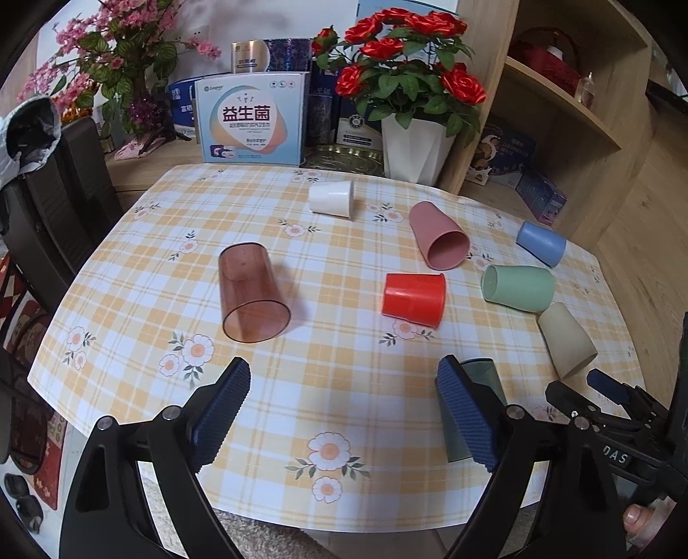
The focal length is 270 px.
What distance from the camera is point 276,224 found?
402 millimetres

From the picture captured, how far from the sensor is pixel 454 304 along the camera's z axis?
0.34m

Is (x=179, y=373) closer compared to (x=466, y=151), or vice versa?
(x=179, y=373)

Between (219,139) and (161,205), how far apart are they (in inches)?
10.01

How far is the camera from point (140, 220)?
0.38 meters

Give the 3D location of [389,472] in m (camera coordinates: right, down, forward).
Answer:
(0.045, 0.175, 0.200)

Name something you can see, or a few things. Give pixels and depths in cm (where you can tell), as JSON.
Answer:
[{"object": "clear brown cup", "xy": [252, 293]}, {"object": "dark chair", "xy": [64, 184]}, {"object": "blue-white box", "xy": [252, 125], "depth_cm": 51.6}, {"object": "red cup", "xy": [415, 295], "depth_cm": 27.7}]

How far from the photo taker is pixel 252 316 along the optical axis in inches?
9.31

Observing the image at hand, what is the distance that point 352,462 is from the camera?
205 mm

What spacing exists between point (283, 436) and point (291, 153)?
1.938 feet

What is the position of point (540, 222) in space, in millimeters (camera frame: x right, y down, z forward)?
(607, -194, 628)

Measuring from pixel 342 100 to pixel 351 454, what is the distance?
786 millimetres

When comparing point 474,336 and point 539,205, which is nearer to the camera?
point 474,336

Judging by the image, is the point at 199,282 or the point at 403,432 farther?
the point at 199,282

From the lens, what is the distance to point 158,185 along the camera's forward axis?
1.512 feet

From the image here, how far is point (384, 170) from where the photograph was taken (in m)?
0.62

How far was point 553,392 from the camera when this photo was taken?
5.51 inches

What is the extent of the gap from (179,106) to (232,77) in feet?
1.25
